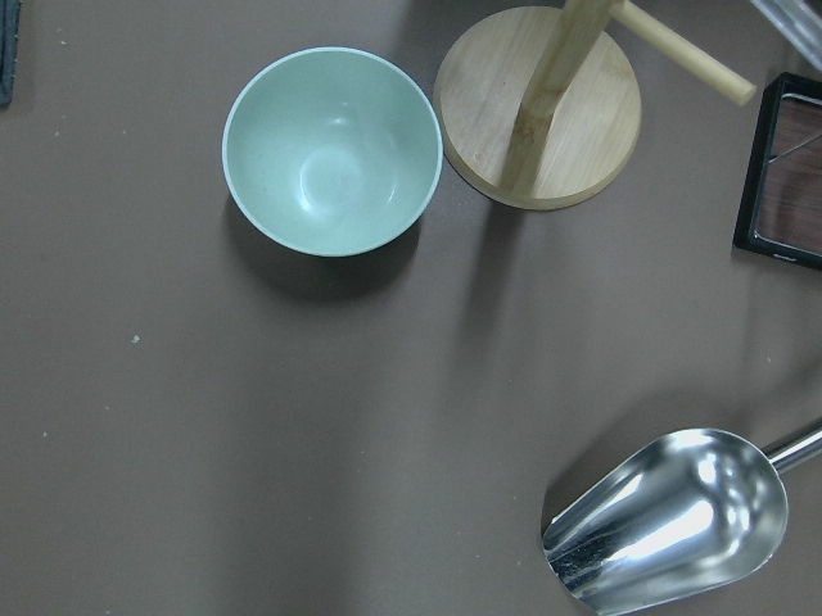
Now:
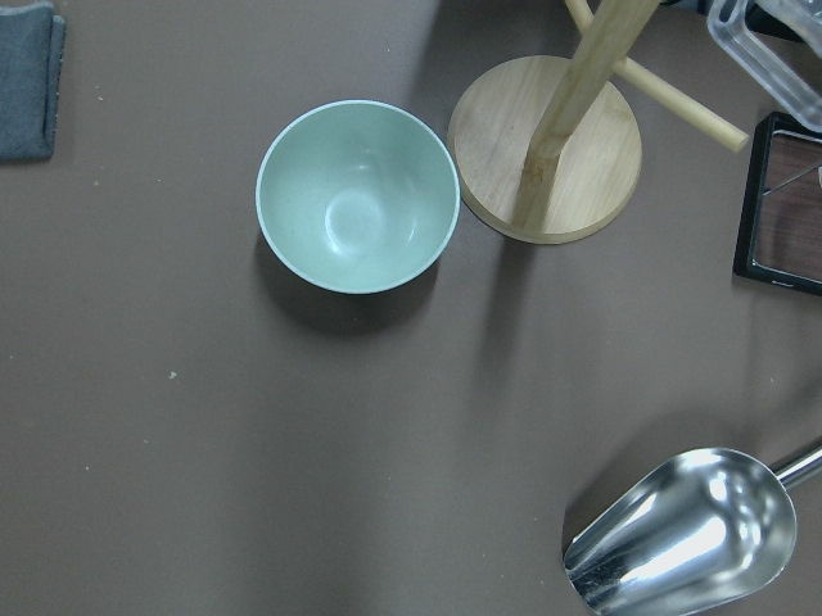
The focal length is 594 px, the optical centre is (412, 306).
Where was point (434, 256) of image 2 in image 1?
[414, 217]
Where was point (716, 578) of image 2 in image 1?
[701, 563]
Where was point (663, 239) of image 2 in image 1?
[660, 207]
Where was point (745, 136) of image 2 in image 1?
[752, 88]
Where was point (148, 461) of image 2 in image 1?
[108, 429]
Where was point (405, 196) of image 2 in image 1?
[386, 155]
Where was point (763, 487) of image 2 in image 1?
[754, 470]
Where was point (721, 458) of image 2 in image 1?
[711, 439]
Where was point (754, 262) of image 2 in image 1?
[756, 234]
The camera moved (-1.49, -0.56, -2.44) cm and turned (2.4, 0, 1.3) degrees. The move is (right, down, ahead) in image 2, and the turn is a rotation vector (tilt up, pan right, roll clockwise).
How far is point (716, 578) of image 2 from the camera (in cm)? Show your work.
Match in image 1: (701, 563)
Lens distortion: small
With the camera's turn undone = (701, 563) rotated by (-2.4, 0, -1.3) degrees = (713, 586)
Disparity in y = 586 - 578 = 8 px, too small to triangulate
Depth ~ 39.2 cm
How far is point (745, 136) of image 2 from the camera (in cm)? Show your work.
Match in image 1: (752, 88)
Lens distortion: small
With the camera's turn undone = (752, 88) rotated by (-2.4, 0, -1.3) degrees = (742, 108)
Disparity in y = 108 - 136 = -28 px
Pixels from centre = 108 - 306 = -198 px
Depth = (focal length * move down - pixels from centre * move ahead) / disparity = (594 * (-0.56) - (-198) * (-2.44)) / (-28) = (-332.64 - 483.12) / (-28) = -815.76 / (-28) = 29.1 cm
